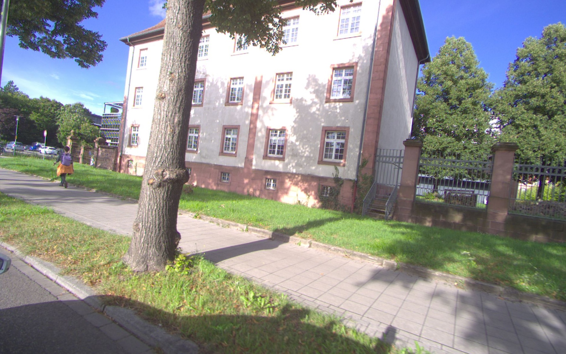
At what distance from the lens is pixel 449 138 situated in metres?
26.8

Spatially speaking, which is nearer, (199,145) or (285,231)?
(285,231)

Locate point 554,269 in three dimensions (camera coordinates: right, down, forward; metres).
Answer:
(5.41, 1.62, 5.83)

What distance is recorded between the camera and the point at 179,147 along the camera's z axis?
369 cm

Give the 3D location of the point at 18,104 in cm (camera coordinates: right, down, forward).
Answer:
(-7068, -2059, 7739)

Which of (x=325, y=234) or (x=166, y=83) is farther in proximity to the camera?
(x=325, y=234)

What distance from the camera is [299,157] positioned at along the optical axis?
1676cm

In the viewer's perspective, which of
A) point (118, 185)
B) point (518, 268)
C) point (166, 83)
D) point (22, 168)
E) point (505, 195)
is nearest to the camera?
point (166, 83)

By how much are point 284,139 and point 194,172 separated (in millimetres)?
7667

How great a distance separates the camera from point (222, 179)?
19.9 metres

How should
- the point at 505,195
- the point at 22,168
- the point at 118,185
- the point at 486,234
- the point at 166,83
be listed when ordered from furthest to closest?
the point at 22,168, the point at 118,185, the point at 505,195, the point at 486,234, the point at 166,83

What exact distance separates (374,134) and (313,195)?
448cm

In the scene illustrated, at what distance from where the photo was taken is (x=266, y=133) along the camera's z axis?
18.0m

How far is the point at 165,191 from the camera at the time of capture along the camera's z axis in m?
3.61

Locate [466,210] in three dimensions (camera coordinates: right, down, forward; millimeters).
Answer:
(7717, 1029, 12342)

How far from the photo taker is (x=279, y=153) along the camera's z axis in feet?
67.9

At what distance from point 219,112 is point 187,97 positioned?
17.3 metres

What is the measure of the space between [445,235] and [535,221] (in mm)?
5356

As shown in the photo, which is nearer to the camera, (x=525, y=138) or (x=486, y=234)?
(x=486, y=234)

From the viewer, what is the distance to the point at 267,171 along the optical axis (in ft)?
58.5

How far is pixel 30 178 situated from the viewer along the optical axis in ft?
45.2

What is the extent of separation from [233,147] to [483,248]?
15340mm

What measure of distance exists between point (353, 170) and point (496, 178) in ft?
19.8
